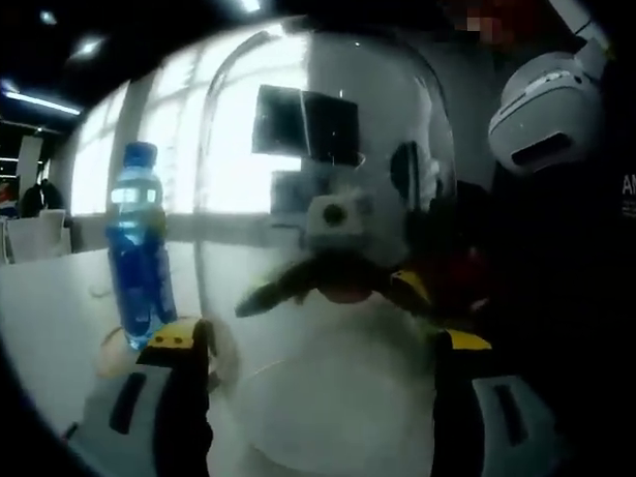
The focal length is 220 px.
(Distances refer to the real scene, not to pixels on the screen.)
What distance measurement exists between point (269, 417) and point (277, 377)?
0.179 feet

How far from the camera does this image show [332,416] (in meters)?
0.138

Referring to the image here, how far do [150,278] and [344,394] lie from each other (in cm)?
21.0

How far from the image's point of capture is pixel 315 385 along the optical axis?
6.96 inches

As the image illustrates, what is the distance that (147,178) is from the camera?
0.498 ft

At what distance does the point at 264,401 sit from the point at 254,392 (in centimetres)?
1.5

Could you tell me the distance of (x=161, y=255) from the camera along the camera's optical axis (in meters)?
0.177

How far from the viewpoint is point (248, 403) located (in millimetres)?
145

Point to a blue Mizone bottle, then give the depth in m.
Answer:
(140, 250), 0.149 m

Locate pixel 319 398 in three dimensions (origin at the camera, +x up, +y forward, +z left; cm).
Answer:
(-14.4, 15.8, 0.0)

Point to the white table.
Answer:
(49,312)

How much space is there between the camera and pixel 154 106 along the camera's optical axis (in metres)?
1.478

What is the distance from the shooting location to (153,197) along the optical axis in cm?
16.0

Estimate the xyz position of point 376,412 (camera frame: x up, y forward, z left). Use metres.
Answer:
(-0.149, 0.138, -0.049)

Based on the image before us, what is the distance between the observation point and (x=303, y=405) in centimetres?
15.0

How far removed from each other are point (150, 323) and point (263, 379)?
125 millimetres

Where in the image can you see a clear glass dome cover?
(327,147)
